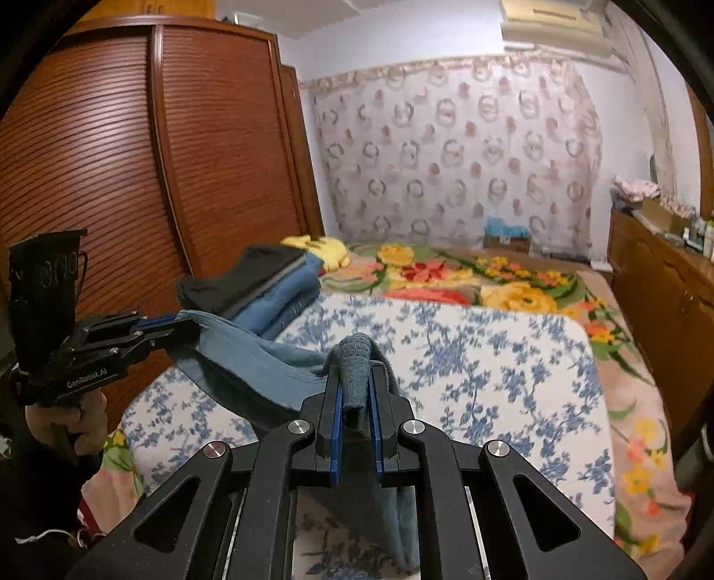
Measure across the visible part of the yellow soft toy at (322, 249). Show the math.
Actual span ≈ 27.0 cm
Edge pixels: (301, 236), (348, 265)
Span in the image = √((348 - 301)² + (265 - 236)²) = 55 px
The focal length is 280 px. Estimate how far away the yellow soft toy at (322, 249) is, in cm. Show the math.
Distance from the camera = focal length × actual span / span in the image = 280 × 27.0 / 55 = 137.5 cm
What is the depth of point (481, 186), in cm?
170.1
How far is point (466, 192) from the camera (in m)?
1.773
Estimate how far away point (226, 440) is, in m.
0.289
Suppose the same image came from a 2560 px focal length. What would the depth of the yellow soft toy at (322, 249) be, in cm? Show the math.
Distance from the camera = focal length × actual span / span in the image = 2560 × 27.0 / 55 = 1256.7 cm
